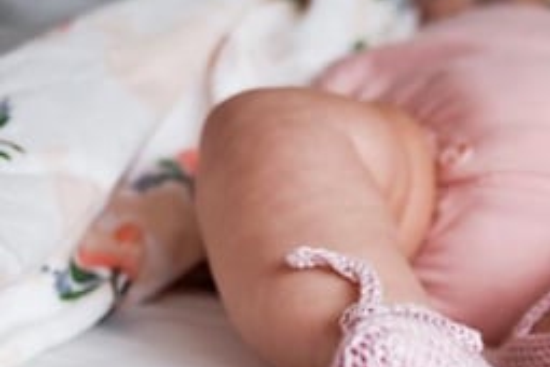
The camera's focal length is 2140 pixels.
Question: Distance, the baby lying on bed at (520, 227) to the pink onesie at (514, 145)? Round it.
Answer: 4 cm

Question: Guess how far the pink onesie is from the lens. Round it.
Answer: 83 cm

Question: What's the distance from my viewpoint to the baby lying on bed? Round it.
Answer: 80 cm

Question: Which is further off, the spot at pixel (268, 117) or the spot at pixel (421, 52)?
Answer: The spot at pixel (421, 52)

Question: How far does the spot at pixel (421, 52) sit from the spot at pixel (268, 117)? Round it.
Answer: 17 cm

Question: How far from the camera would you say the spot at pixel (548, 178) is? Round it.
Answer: 83 cm

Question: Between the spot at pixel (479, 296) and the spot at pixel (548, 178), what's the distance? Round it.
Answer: 7 cm

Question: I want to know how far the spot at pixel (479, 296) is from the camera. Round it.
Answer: 79 cm

